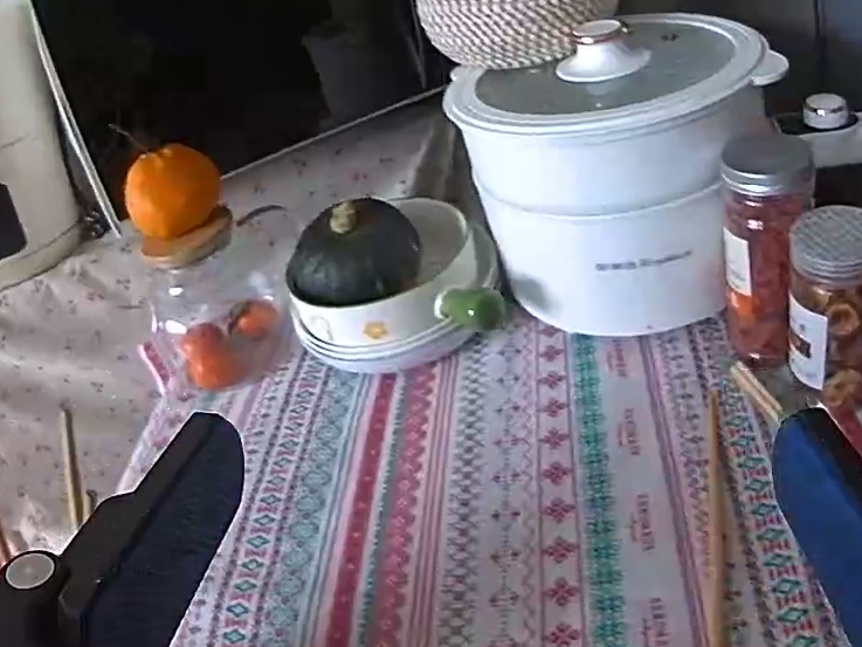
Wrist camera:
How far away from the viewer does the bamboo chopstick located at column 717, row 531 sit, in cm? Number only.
35.4

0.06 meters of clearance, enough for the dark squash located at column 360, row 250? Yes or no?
No.

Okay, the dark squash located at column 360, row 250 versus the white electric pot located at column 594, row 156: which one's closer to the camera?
white electric pot

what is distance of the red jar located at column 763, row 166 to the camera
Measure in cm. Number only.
39.9

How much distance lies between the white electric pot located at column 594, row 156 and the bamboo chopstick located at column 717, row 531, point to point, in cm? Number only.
22.9

